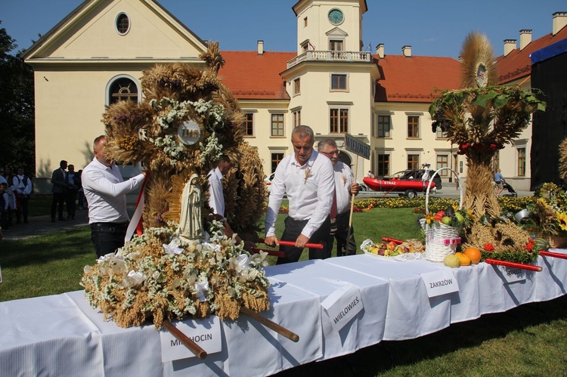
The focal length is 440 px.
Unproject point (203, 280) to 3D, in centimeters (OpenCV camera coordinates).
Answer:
(-43, 49, 234)

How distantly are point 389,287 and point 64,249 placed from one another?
7.52m

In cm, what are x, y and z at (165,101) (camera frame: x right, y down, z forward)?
(-70, -51, 258)

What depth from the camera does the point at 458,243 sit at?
3.92 meters

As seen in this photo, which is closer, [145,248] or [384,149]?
[145,248]

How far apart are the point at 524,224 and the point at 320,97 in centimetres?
3039

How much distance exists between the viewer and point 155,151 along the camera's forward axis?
8.54 feet

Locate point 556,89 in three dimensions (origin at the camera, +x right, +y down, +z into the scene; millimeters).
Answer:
(4066, -1473, 6504)

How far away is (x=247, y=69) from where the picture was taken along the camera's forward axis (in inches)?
1533

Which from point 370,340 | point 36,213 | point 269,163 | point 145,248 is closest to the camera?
point 145,248

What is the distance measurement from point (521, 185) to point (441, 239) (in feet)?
106

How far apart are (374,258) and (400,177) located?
79.0 ft

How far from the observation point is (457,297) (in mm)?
3484

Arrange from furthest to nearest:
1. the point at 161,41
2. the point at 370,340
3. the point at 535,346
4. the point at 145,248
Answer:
the point at 161,41, the point at 535,346, the point at 370,340, the point at 145,248

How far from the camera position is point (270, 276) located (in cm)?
324

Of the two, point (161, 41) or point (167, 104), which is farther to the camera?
point (161, 41)

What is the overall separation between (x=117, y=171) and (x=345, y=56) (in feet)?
106

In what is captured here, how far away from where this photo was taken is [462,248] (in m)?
3.95

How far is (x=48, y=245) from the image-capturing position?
905cm

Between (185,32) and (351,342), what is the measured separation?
25258 mm

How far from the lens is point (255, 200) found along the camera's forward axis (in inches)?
177

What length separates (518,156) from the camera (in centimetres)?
3259

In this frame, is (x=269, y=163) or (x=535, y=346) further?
(x=269, y=163)
